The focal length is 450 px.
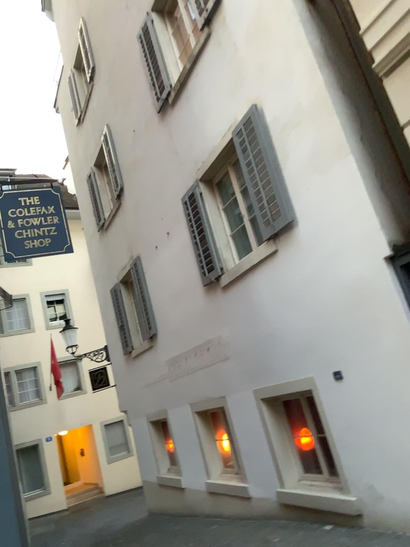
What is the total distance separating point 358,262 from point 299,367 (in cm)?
142

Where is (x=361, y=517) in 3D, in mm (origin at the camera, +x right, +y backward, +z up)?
(1462, -4215, -2321)

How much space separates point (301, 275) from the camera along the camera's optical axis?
15.1 ft

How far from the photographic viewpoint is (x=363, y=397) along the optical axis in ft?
13.3

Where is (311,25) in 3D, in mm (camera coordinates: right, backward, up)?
(1032, -4332, 2315)

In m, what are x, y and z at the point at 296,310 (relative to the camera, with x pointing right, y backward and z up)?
(0.96, -4.70, -0.44)

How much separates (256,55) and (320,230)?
205 cm

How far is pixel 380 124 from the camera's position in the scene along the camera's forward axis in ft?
13.4

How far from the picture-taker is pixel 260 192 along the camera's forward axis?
495 cm

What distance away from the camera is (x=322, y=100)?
4098 mm

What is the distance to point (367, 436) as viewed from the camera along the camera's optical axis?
159 inches

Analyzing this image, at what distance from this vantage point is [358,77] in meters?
4.33

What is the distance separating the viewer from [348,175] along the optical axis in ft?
12.9

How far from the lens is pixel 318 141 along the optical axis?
13.8 feet

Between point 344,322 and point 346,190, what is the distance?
120 centimetres

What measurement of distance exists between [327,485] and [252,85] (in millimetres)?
4319
